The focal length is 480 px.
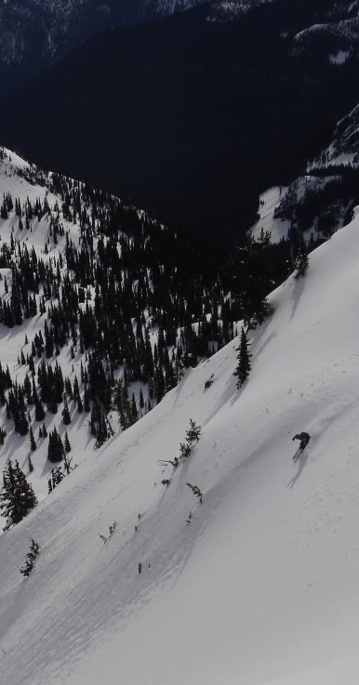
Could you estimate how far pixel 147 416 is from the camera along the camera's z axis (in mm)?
47164

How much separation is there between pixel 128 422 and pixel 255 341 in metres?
37.4

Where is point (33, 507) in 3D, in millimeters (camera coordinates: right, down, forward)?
(-16317, 18484, 53539)

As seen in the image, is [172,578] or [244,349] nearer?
[172,578]

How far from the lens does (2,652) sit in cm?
2838

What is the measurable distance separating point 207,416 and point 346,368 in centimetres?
1312

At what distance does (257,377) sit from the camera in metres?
34.7

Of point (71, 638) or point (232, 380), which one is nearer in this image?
point (71, 638)

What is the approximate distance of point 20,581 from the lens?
111 ft

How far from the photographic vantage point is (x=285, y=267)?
6184 centimetres

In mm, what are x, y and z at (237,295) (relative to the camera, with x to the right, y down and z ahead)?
(5816, -4727, 47486)

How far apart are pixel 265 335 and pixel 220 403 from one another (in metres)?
8.29

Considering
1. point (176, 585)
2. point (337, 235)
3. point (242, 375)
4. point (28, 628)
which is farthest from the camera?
point (337, 235)

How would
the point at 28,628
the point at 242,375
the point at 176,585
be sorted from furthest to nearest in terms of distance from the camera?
the point at 242,375
the point at 28,628
the point at 176,585

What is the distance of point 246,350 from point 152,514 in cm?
1515

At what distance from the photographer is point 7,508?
2133 inches

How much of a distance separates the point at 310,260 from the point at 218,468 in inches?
1077

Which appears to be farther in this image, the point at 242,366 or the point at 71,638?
the point at 242,366

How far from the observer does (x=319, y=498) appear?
62.6 ft

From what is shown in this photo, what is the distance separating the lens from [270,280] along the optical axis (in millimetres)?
46635

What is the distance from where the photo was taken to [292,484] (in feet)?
69.0

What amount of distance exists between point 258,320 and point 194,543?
2565 cm

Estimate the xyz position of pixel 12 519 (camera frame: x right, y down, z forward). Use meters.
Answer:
(-18.49, 19.60, 52.89)
